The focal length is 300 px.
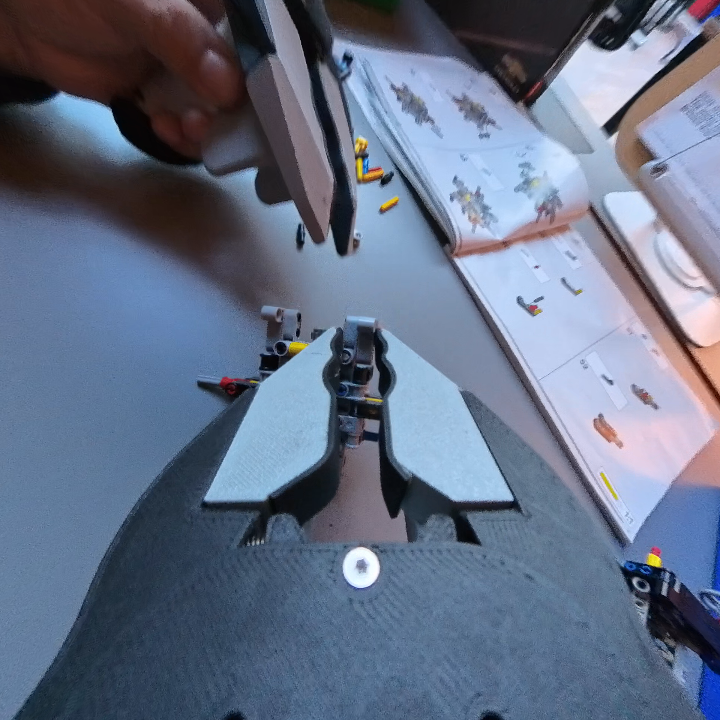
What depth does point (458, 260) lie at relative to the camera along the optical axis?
0.266m

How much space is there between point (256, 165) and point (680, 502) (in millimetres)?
406

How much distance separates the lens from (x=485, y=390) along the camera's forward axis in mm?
234

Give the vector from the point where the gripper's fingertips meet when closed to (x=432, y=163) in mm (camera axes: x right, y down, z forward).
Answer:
(70, -173, 134)

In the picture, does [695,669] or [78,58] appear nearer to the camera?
[78,58]

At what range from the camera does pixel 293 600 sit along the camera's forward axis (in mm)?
46

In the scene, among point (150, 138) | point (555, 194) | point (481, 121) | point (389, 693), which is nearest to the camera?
point (389, 693)

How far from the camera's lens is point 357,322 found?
0.145 m

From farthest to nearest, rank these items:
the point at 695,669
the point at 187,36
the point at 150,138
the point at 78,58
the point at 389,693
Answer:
the point at 695,669, the point at 150,138, the point at 78,58, the point at 187,36, the point at 389,693

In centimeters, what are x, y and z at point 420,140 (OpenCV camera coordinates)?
(5.9, -21.4, 29.5)

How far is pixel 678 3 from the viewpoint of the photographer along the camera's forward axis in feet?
9.110

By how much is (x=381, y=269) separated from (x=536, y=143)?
0.270 meters

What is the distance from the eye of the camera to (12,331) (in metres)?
0.149

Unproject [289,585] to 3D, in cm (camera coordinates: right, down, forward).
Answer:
(-1.1, 3.5, 4.7)

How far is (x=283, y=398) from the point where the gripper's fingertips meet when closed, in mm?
70

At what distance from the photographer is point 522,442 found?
78 millimetres

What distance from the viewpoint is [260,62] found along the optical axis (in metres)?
0.109

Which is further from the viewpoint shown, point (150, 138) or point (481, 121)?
point (481, 121)

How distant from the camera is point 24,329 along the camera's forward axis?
0.496 feet

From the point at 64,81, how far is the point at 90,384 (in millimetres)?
151

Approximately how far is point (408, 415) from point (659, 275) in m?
0.476

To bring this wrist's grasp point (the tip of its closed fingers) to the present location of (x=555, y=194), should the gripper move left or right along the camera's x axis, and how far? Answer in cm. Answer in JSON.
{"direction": "right", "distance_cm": 19.8}

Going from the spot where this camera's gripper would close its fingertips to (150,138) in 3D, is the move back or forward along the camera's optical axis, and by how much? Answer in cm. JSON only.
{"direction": "forward", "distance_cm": 2.0}

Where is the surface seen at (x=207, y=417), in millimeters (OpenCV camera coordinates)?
(-83, 31, 165)

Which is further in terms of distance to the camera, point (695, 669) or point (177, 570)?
point (695, 669)

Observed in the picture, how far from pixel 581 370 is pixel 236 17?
31.9cm

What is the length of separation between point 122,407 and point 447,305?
22.8cm
